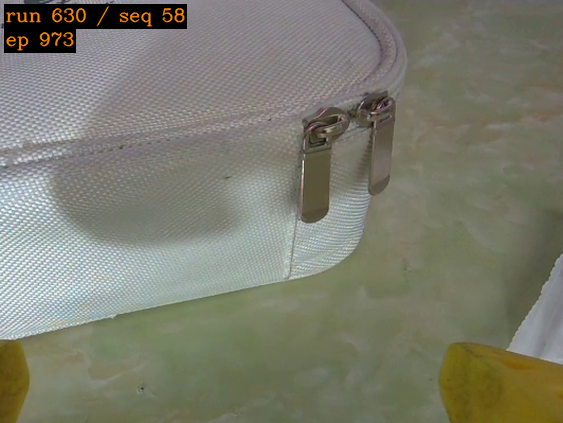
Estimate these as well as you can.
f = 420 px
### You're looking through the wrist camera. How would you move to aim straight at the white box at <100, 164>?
left 3.8 centimetres, then up 2.5 centimetres

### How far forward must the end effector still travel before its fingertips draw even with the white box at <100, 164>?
~4.0 centimetres

